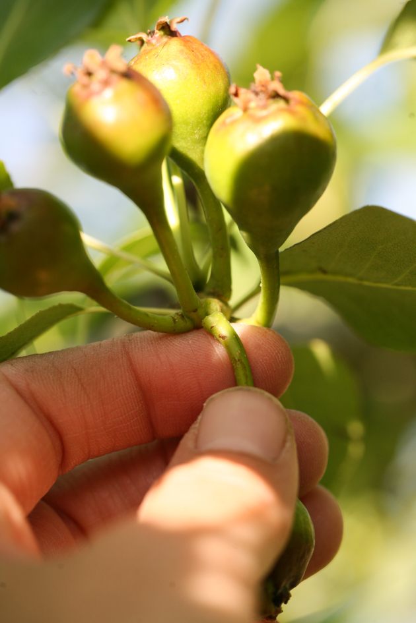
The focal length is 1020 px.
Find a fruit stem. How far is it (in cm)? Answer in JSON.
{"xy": [167, 244], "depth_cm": 18.2}
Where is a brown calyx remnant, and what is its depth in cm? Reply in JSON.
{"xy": [99, 69], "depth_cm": 16.2}
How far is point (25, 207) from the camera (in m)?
0.160
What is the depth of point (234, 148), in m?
0.167
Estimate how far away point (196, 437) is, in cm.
17.6
